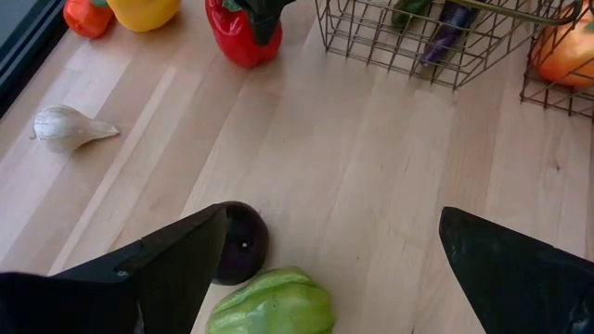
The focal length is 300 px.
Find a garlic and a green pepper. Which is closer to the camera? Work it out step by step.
Garlic: at (65, 125), depth ≈ 27.8 cm
Green pepper: at (274, 301), depth ≈ 21.8 cm
Compare the depths: 21.8 < 27.8
Closer to the camera: green pepper
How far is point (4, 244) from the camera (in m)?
0.286
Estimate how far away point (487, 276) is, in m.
0.081
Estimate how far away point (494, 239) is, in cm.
7.8
